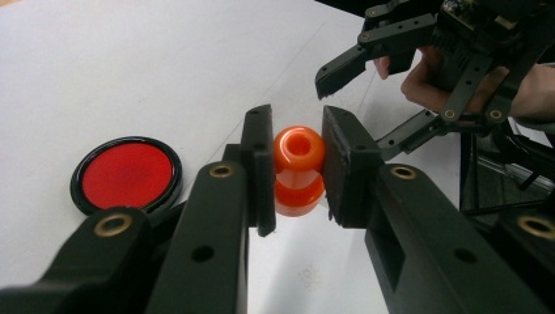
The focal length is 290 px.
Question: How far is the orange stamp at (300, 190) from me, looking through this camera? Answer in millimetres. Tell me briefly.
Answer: Somewhere near 113 mm.

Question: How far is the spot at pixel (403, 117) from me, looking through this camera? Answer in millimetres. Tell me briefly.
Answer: Somewhere near 302 mm.

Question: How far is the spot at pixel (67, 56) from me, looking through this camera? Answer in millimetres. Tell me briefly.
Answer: Somewhere near 270 mm.

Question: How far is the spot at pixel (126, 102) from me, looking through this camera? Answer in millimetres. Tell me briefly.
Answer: Somewhere near 248 mm.

